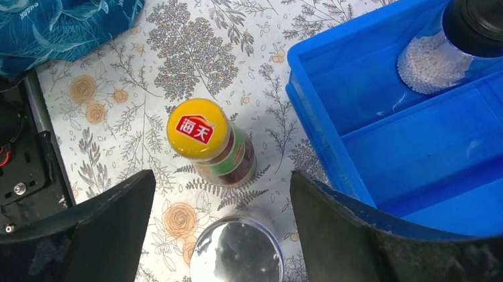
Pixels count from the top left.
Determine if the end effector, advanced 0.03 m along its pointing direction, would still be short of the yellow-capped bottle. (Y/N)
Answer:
N
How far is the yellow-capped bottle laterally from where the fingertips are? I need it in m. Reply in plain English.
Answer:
Estimate: 0.007 m to the left.
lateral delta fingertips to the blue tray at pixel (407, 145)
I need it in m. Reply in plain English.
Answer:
0.199 m to the right, approximately.
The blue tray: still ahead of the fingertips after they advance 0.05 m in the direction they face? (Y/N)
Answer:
Y
